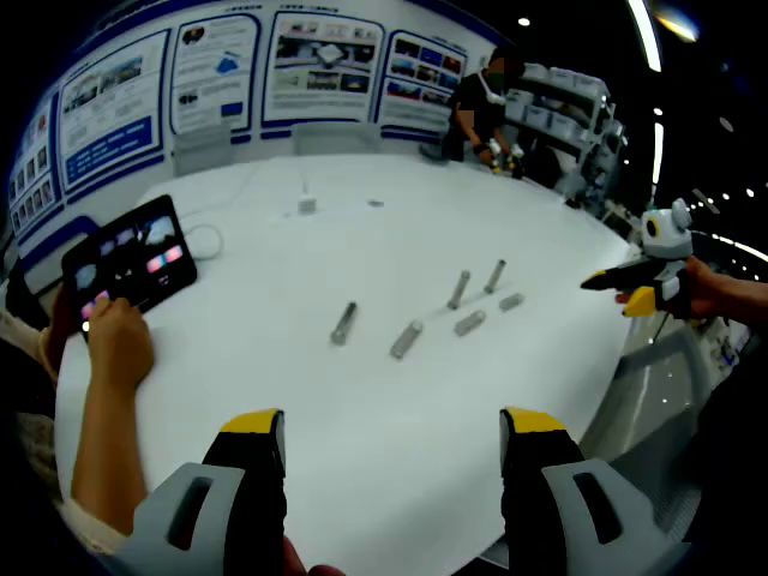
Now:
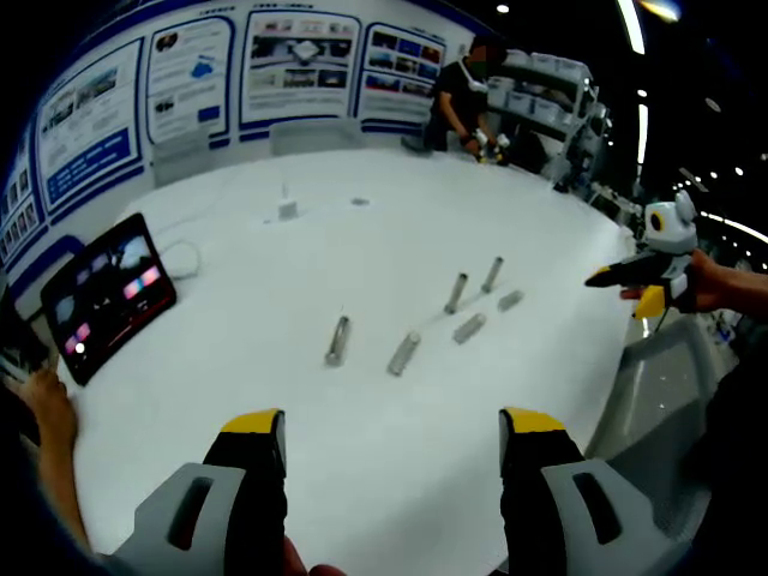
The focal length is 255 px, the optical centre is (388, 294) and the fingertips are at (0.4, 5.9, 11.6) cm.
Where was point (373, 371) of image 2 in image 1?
[376, 354]
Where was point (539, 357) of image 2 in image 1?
[536, 355]
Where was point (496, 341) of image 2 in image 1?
[495, 338]
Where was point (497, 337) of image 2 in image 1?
[497, 335]
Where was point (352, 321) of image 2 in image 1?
[359, 307]
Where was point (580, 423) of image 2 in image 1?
[575, 420]
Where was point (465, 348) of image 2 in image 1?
[465, 341]
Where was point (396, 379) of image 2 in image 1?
[397, 363]
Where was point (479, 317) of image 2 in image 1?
[479, 313]
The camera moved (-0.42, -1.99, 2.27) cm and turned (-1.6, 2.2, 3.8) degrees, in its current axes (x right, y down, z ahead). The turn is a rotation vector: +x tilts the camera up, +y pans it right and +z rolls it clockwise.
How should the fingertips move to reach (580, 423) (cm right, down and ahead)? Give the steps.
Match in image 1: (575, 420)
Lens distortion: too large to triangulate
Depth ≈ 20.8 cm
Right of the camera ≈ 22.7 cm
Down from the camera ≈ 15.2 cm
From the fingertips = (right, down, depth) − fingertips = (22.7, 15.2, 20.8) − (0.4, 5.9, 11.6) = (22.3, 9.3, 9.2) cm
Is that point where the fingertips would close? no
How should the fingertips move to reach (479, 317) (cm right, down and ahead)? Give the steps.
Match in image 1: (479, 313)
Lens distortion: small
Without the rotation = (479, 313) rotated by (1.6, -2.2, -3.8) degrees = (469, 300)
Parallax in y = 300 − 317 = -17 px
Pixels from centre = 300 − 294 = 6 px
Depth = (focal length × move down − pixels from centre × move ahead) ÷ parallax = (255 × (-1.99) − 6 × 2.27) ÷ (-17) = (-507.45 − 13.62) ÷ (-17) = -521.07 ÷ (-17) = 30.7 cm
Right of the camera ≈ 11.5 cm
Down from the camera ≈ 2.9 cm
From the fingertips = (right, down, depth) − fingertips = (11.5, 2.9, 30.7) − (0.4, 5.9, 11.6) = (11.1, -3.0, 19.1) cm
Is that point where the fingertips would close? no
